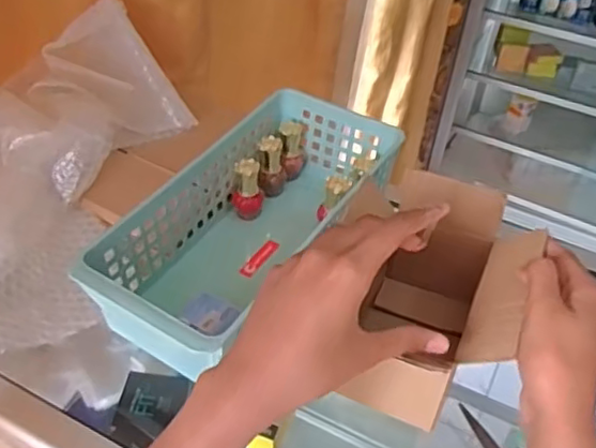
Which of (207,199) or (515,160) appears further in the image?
(515,160)

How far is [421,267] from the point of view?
1.782ft

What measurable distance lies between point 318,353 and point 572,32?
5.297 feet

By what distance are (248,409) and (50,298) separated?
26.8cm

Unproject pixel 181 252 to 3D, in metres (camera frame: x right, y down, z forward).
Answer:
(-0.106, 0.026, 0.585)

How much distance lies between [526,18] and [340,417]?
1.298 meters

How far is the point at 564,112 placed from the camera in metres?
1.876

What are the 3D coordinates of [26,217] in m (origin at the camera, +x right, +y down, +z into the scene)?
(-0.240, -0.006, 0.564)

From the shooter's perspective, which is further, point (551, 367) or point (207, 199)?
point (207, 199)

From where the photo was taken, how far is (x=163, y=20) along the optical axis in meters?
0.727

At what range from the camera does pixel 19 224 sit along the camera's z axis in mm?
558

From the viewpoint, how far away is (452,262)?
20.49 inches

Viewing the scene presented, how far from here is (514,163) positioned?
205.0 centimetres

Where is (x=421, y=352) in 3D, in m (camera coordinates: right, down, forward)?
(0.074, 0.077, 0.399)

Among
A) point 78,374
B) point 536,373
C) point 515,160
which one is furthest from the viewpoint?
point 515,160

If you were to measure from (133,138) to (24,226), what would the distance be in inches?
6.08

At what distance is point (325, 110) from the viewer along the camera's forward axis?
25.04 inches

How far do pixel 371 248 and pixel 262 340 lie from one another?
0.081 metres

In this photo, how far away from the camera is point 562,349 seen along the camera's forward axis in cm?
38.6

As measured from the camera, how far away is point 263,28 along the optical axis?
3.014ft

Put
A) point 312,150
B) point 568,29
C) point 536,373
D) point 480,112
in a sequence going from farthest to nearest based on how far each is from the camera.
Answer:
point 480,112, point 568,29, point 312,150, point 536,373

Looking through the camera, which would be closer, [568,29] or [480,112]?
[568,29]

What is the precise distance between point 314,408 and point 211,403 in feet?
1.992
